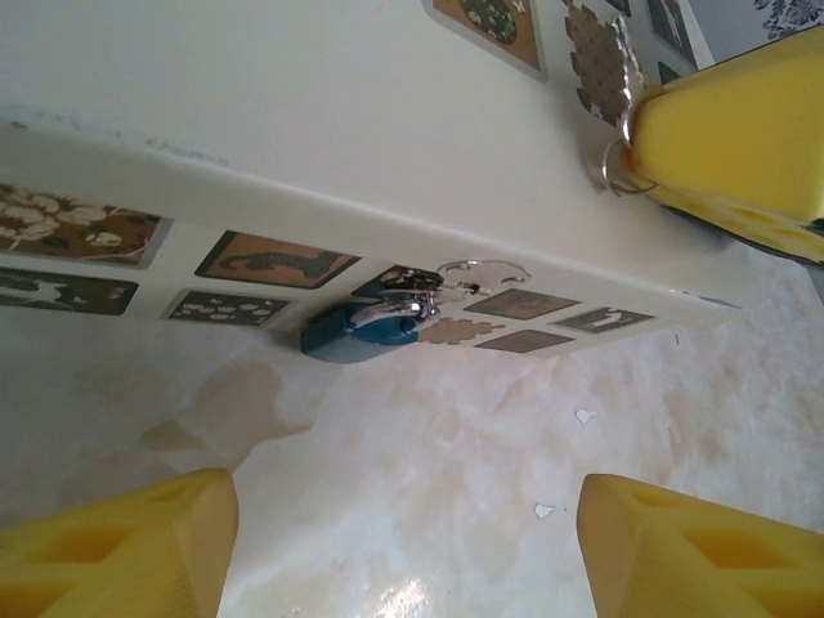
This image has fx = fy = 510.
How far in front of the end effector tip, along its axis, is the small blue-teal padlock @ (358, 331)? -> approx. 4.5 cm
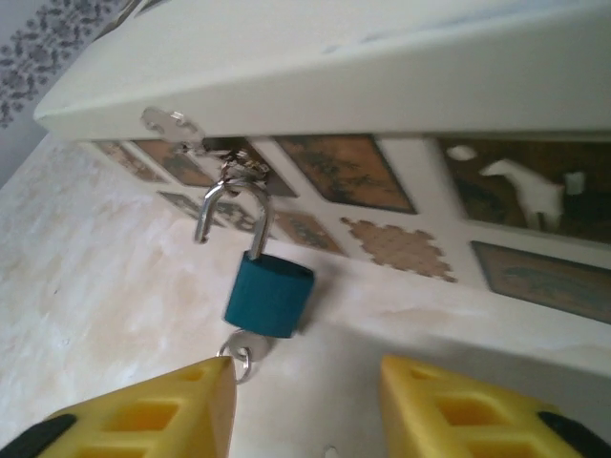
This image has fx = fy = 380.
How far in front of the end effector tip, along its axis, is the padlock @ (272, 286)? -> approx. 2.8 cm
